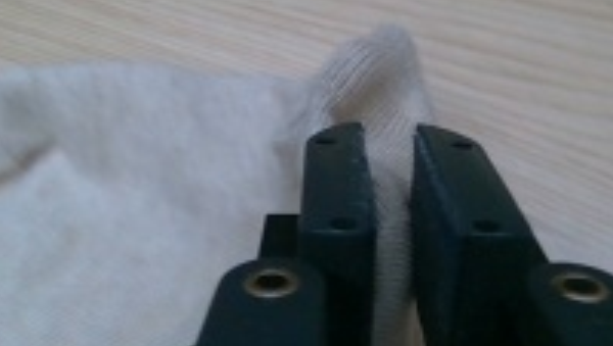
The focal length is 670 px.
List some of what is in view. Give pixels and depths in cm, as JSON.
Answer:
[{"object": "sock", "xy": [38, 212], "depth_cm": 15.5}]

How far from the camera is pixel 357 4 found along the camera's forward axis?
18.4 cm

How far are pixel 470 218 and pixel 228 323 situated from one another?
0.105ft

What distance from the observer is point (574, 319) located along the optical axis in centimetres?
6.6

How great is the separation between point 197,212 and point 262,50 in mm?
55

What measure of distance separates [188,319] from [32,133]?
7.5 centimetres

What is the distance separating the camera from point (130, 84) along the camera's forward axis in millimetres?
171

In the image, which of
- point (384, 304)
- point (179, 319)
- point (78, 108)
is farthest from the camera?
point (78, 108)

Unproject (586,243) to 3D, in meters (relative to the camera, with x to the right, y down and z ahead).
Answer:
(0.060, 0.015, 0.140)

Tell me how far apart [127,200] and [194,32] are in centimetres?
5.7

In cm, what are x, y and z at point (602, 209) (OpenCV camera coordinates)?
(6.5, 0.8, 14.4)

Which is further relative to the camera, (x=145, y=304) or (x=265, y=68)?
(x=265, y=68)

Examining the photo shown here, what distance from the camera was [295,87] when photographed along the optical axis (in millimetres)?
166

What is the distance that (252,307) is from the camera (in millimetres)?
69

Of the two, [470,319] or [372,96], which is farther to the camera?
[372,96]

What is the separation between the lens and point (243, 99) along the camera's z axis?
0.543 ft

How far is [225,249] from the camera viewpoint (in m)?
0.14

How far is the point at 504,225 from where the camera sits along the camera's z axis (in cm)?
7.8
